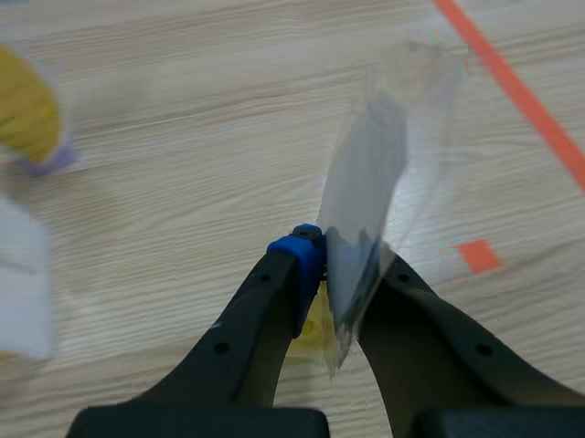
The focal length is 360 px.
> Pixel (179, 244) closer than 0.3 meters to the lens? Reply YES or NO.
YES
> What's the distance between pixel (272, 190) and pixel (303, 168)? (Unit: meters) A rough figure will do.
0.03 meters
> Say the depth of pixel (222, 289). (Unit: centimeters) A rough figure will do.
21 centimeters
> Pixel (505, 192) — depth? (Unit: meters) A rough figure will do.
0.24 meters
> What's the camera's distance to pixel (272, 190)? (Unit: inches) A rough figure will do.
10 inches
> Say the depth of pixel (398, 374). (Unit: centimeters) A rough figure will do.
9 centimeters
